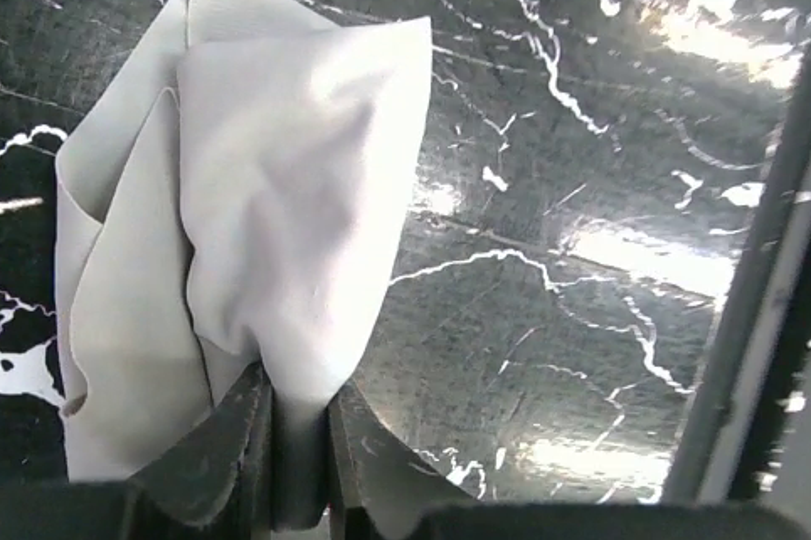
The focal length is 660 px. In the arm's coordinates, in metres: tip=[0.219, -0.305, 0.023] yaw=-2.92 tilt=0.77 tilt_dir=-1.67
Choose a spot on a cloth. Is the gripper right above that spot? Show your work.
Cloth: pixel (234, 180)
Where the gripper would land: (305, 388)
Gap right in the picture ≈ -0.018 m
Gap up in the picture ≈ 0.046 m
Picture right, in the arm's axes = (cos(yaw), sin(yaw)) = (cos(-2.92), sin(-2.92)) = (-0.976, -0.220)
Picture up, in the arm's axes = (-sin(yaw), cos(yaw)) = (0.220, -0.976)
Move = gap right · picture right + gap up · picture up = -0.018 · (-0.976, -0.220) + 0.046 · (0.220, -0.976) = (0.028, -0.041) m
Target = tip + move = (0.219, -0.305) + (0.028, -0.041) = (0.247, -0.346) m
Distance to move = √(0.028² + (-0.041)²) = 0.050 m
Lined up (within 0.02 m)? 0.050 ≥ 0.02, so no
